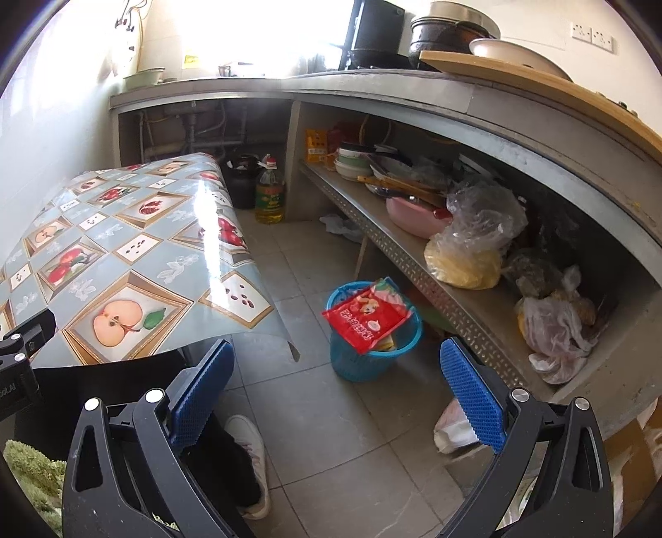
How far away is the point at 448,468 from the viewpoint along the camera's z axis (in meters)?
0.489

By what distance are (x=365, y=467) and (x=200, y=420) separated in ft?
2.025

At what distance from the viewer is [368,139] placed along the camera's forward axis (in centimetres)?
119.7

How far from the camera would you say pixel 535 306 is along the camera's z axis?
0.406 meters

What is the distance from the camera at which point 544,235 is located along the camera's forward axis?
549mm

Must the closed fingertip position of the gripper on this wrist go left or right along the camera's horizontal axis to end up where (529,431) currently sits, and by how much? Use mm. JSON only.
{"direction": "right", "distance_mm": 52}

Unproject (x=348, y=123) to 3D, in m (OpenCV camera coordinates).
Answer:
(0.051, -0.734, 1.109)

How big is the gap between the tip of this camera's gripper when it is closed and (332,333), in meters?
0.542

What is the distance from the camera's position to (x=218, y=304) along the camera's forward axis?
0.230 metres

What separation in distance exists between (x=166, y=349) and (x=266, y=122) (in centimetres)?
161.5

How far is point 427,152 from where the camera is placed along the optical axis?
1.016 metres

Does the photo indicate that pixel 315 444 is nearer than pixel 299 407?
Yes

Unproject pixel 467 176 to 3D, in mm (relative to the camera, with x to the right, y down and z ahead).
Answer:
(419, -312, 710)

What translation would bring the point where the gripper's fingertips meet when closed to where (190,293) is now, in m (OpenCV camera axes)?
(-0.157, -0.014, 0.107)

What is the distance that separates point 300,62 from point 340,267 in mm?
1418

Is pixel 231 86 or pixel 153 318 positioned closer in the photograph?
pixel 153 318

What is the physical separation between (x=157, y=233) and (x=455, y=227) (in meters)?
0.547

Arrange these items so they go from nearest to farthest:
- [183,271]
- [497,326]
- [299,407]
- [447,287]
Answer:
[183,271] < [497,326] < [447,287] < [299,407]

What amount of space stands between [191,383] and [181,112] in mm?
1524

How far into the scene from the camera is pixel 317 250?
119.9 cm

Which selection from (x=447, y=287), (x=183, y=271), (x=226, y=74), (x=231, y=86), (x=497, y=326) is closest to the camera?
(x=183, y=271)

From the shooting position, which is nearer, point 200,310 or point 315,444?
point 200,310

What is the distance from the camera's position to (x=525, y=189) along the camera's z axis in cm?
59.4

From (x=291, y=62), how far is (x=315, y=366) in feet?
5.937

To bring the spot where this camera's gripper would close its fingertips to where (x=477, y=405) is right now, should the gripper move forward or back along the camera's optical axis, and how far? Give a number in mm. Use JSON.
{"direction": "back", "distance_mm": 57}

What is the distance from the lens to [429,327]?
0.891 metres

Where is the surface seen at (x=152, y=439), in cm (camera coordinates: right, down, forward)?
(-4.9, 4.4, 4.3)
